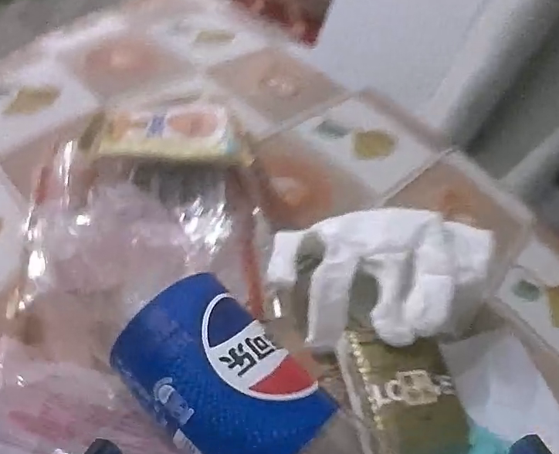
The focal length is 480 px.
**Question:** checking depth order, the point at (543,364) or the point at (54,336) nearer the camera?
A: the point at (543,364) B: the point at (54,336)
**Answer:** B: the point at (54,336)

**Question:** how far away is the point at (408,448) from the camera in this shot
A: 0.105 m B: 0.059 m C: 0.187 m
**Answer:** C: 0.187 m

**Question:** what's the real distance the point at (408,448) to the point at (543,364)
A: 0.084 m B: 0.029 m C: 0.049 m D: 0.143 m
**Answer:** D: 0.143 m

